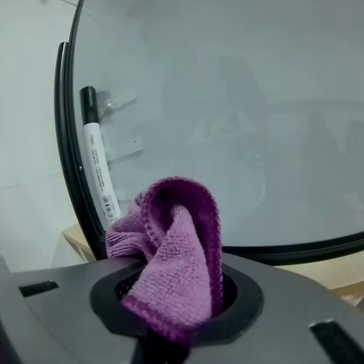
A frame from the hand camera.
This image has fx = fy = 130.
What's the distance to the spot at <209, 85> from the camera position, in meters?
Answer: around 0.231 m
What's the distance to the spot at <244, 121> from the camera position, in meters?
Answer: around 0.226 m
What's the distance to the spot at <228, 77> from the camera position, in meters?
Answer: around 0.215 m
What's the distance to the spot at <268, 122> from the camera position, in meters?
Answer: around 0.210 m
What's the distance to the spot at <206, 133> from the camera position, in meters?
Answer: around 0.254 m
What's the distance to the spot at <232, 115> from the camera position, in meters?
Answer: around 0.232 m
